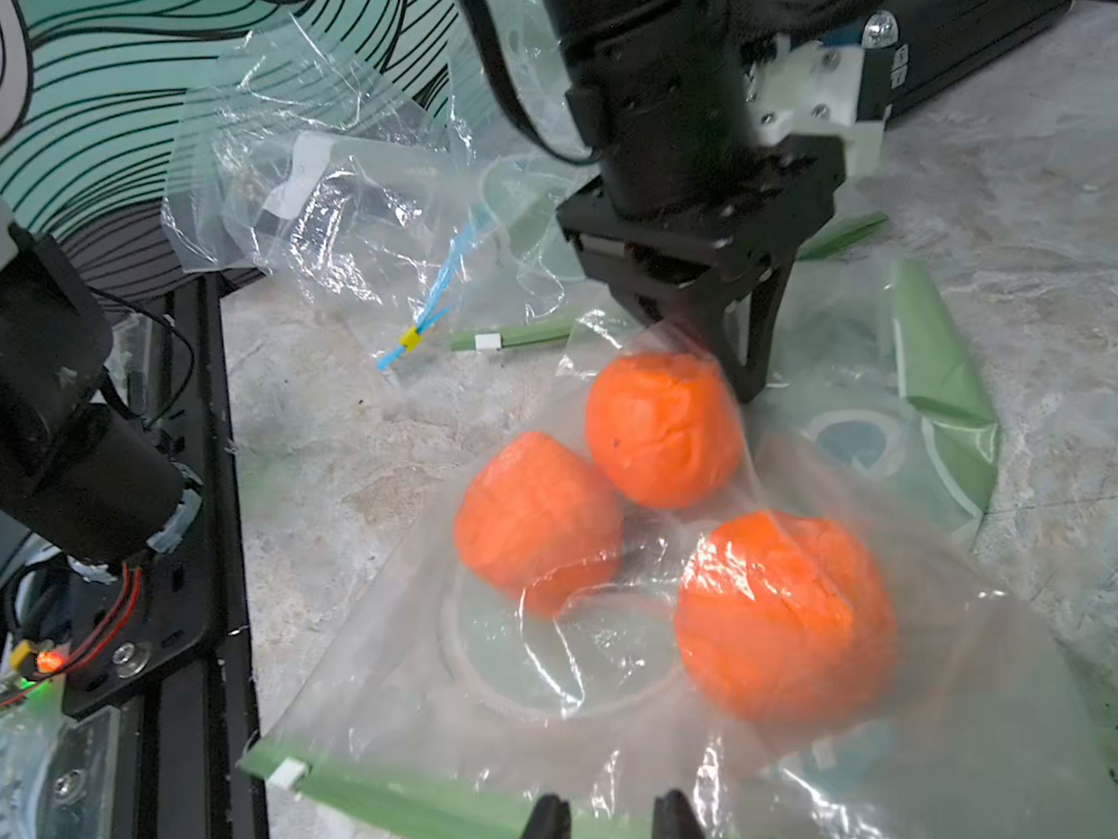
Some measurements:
Q: Does the orange near (541, 512) surpass 0.03 m in width?
A: yes
